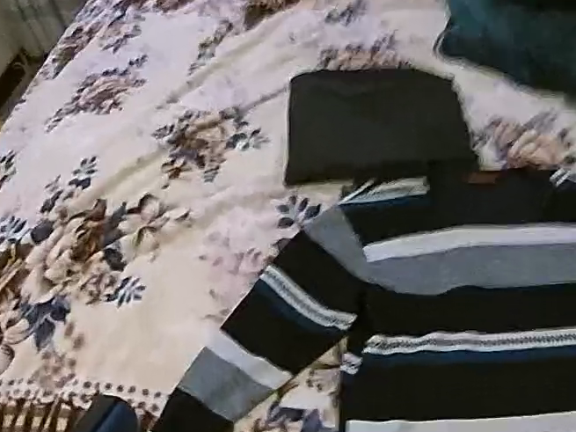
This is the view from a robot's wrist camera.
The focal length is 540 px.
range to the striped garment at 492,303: 0.62 m
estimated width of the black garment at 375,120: 0.27 m
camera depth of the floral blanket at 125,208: 0.77 m
